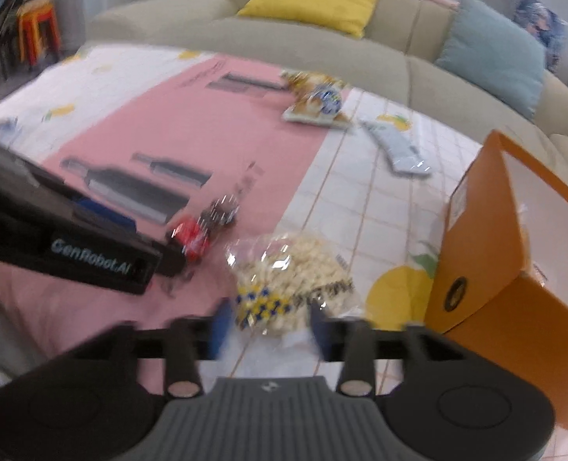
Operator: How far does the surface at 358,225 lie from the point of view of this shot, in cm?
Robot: 27.9cm, roughly.
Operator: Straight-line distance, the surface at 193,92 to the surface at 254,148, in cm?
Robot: Around 18.0cm, point to point.
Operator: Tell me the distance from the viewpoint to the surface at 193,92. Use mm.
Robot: 410mm from the camera.
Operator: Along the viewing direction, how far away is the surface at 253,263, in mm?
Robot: The depth is 207mm.
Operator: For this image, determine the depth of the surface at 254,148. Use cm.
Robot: Close to 33.1cm.
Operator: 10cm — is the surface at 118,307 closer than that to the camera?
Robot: no
